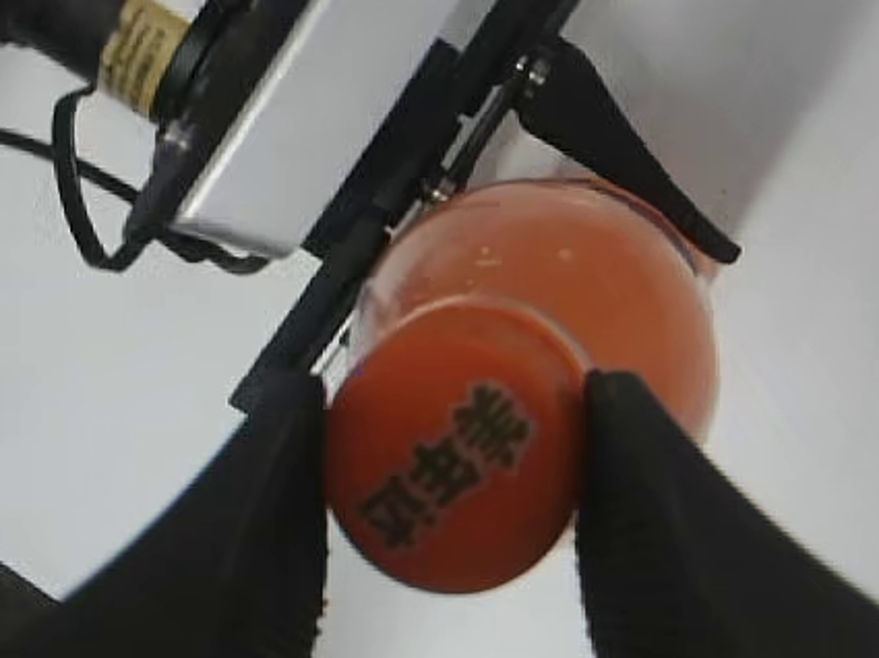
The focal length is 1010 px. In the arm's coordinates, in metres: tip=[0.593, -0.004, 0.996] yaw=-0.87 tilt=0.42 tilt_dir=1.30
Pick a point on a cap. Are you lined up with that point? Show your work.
Cap: at (453, 470)
Where the gripper would land: (457, 455)
Gap right in the image ≈ 0.001 m
Gap up in the image ≈ 0.002 m
Image right, in the arm's axes = (cos(yaw), sin(yaw)) = (cos(-0.87), sin(-0.87)) = (0.645, -0.764)
Image up, in the arm's axes = (-sin(yaw), cos(yaw)) = (0.764, 0.645)
Move = gap right × image right + gap up × image up = 0.001 × (0.645, -0.764) + 0.002 × (0.764, 0.645) = (0.002, 0.001) m
Target = tip + move = (0.593, -0.004) + (0.002, 0.001) = (0.595, -0.003) m
Distance to move = √(0.002² + 0.001²) = 0.002 m
Lined up (within 0.02 m)? 0.002 < 0.02, so yes
